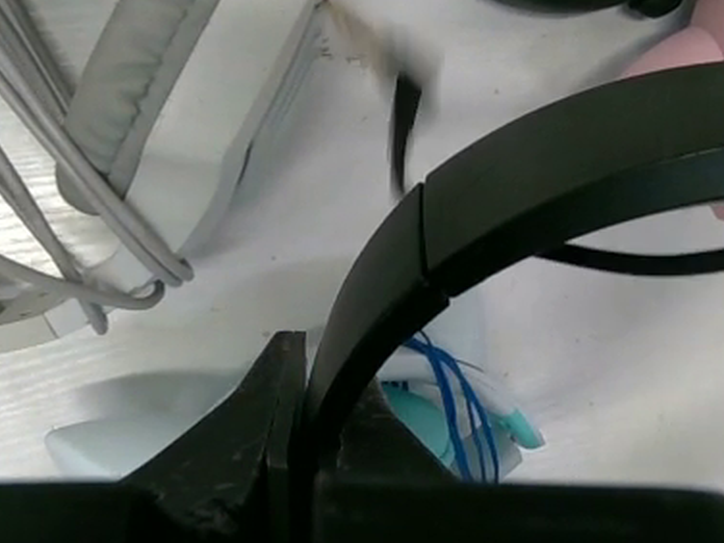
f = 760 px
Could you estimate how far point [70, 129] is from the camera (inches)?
Roughly 7.9 in from the viewpoint.
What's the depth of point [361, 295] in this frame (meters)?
The depth is 0.098 m.
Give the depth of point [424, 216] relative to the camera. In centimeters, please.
Estimated at 9.3 cm.
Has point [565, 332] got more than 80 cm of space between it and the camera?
No.
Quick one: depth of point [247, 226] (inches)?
11.7 in, roughly.
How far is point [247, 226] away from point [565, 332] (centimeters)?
Roughly 15.2 cm.
